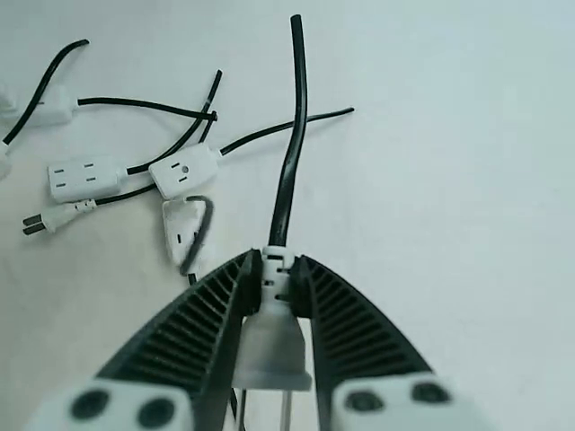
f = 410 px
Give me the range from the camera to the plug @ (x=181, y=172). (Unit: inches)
It's roughly 13.0in from the lens.

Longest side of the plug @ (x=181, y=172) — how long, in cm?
It's about 5.7cm long.

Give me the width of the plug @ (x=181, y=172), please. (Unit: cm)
Roughly 3.2cm.

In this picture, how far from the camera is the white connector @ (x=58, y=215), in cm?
The white connector @ (x=58, y=215) sits about 32.6cm away.

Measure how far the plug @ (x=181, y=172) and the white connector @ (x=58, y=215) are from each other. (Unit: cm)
About 10.2cm.

